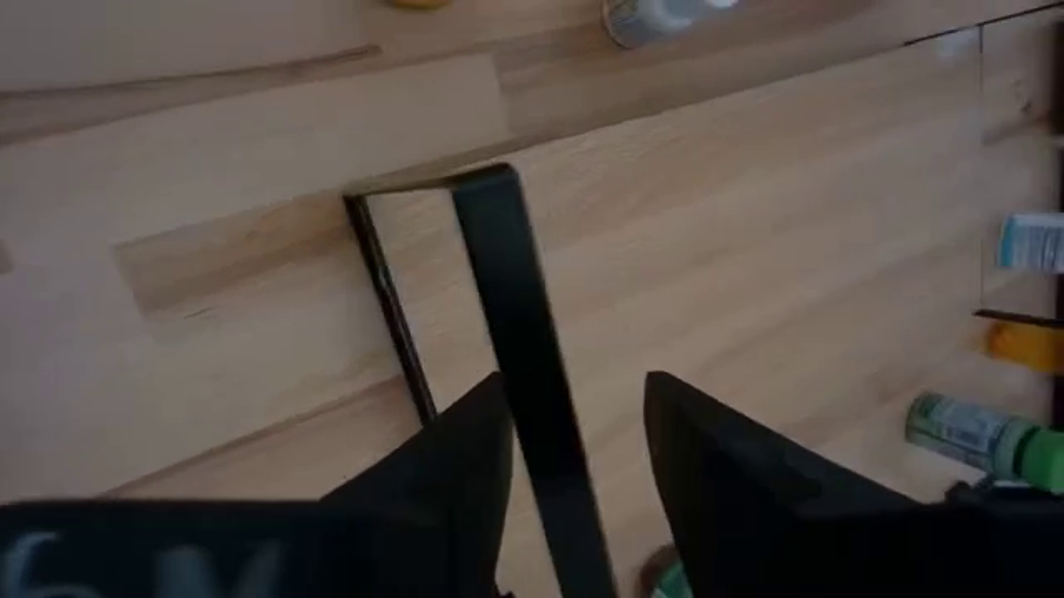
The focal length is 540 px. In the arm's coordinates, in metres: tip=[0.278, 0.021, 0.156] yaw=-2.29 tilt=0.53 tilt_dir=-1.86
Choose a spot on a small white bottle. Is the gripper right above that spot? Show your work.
Small white bottle: at (634, 27)
Where the gripper would land: (415, 313)
Gap right in the picture ~ 0.116 m
Gap up in the picture ~ 0.133 m
Picture right, in the arm's axes = (cos(yaw), sin(yaw)) = (cos(-2.29), sin(-2.29)) = (-0.659, -0.752)
Picture up, in the arm's axes = (-sin(yaw), cos(yaw)) = (0.752, -0.659)
Move = gap right * picture right + gap up * picture up = 0.116 * (-0.659, -0.752) + 0.133 * (0.752, -0.659) = (0.024, -0.175) m
New position = tip + move = (0.278, 0.021) + (0.024, -0.175) = (0.302, -0.154) m
Length of the move = sqrt(0.024**2 + (-0.175)**2) = 0.177 m
Lined up (within 0.02 m)? 0.177 >= 0.02, so no
